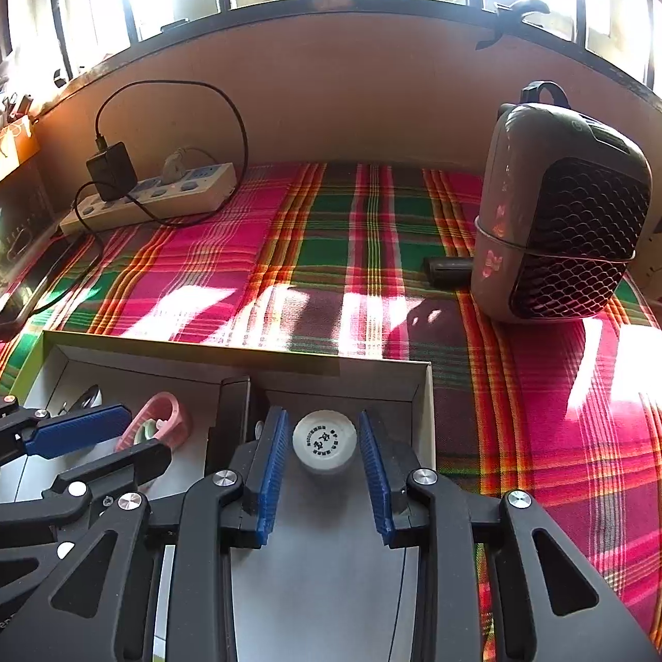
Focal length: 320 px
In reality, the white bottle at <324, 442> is 2.6 centimetres wide.
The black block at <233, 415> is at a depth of 12.4 centimetres.
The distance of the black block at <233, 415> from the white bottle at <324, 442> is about 3.9 centimetres.
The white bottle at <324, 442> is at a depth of 12.3 centimetres.
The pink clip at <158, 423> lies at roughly 13.4 centimetres from the camera.
